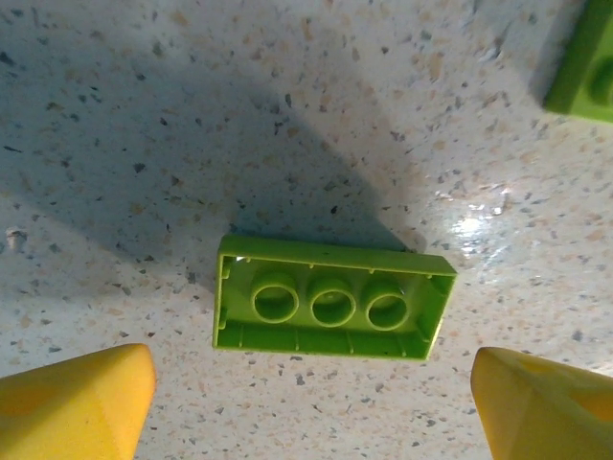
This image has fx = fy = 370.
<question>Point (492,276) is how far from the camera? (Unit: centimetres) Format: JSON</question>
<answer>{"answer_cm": 11.8}</answer>
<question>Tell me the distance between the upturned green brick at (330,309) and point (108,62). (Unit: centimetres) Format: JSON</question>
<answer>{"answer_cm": 8.4}</answer>
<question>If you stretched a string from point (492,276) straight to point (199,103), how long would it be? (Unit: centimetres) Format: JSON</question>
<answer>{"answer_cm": 10.1}</answer>
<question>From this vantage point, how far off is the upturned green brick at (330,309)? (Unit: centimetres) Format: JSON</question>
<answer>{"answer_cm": 10.8}</answer>
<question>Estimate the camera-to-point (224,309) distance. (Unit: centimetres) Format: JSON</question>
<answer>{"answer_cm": 10.6}</answer>
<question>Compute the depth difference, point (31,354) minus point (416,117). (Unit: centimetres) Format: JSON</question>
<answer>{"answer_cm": 2.2}</answer>
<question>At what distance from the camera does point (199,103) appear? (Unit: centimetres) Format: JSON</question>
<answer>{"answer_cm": 9.0}</answer>
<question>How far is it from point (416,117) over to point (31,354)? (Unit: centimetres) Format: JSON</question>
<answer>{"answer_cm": 13.7}</answer>
